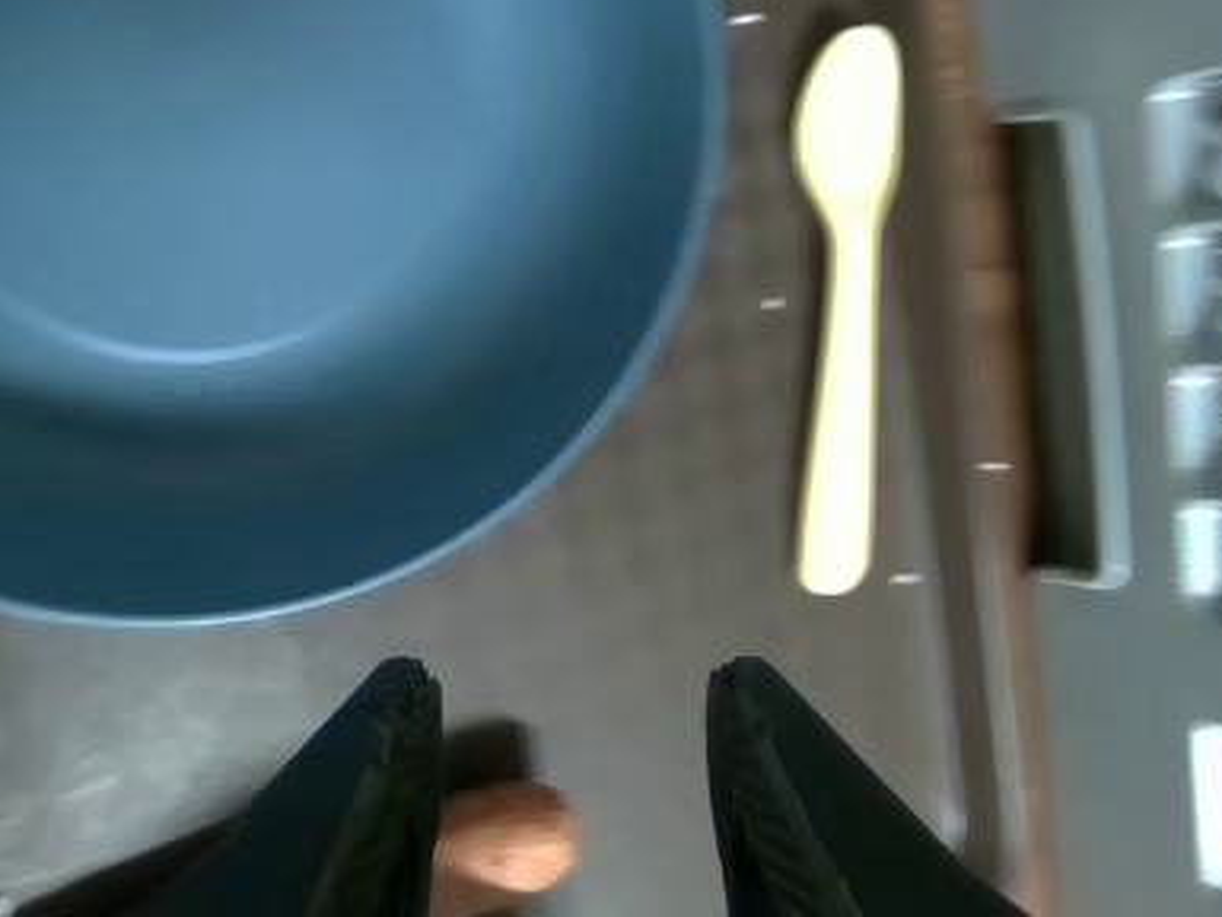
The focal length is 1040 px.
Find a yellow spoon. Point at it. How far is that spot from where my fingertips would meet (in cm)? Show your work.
Where the fingertips would meet: pixel (553, 712), depth ≈ 9.5 cm
Yellow spoon: pixel (851, 100), depth ≈ 28.8 cm
Forward = object depth - fingertip depth = 28.8 - 9.5 = 19.3 cm
Right of the fingertips ≈ 8.1 cm
Down from the fingertips ≈ -10.2 cm
Total distance = √(forward² + right² + down²) = √(19.3² + 8.1² + (-10.2)²) = 23.3 cm
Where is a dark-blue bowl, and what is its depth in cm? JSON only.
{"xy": [128, 103], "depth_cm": 21.1}
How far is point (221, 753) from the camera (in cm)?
23.0
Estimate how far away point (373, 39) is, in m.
0.23
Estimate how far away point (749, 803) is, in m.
0.08
